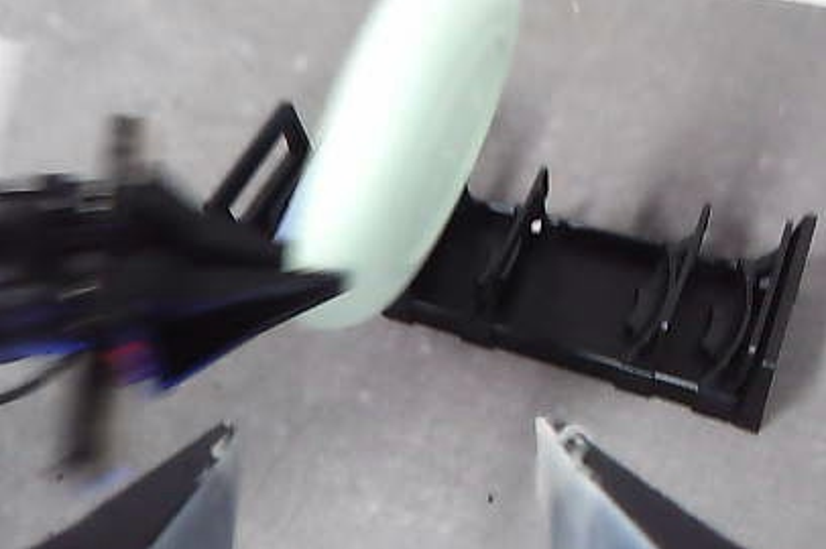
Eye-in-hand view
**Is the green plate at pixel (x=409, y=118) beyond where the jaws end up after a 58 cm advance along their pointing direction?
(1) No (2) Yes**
(1) No

